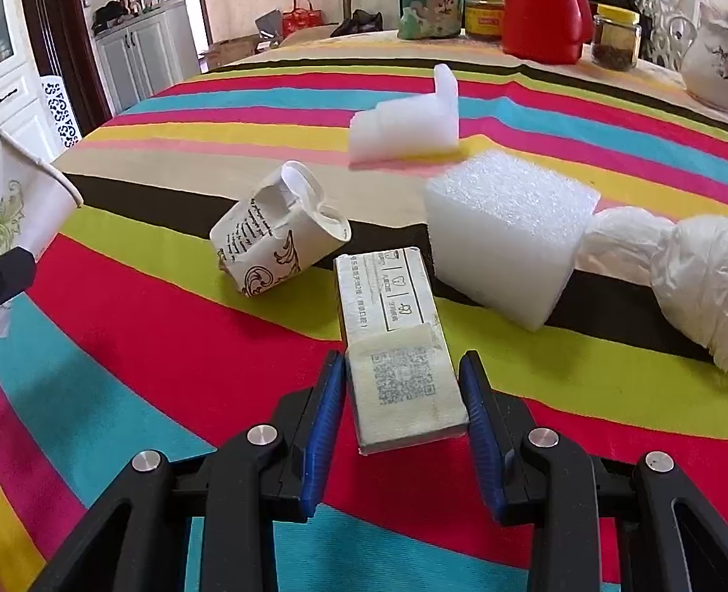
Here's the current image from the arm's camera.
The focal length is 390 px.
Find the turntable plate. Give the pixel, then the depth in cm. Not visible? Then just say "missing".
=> missing
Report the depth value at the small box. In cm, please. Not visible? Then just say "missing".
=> Somewhere near 12.4 centimetres.
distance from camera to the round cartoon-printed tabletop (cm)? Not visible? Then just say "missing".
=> missing
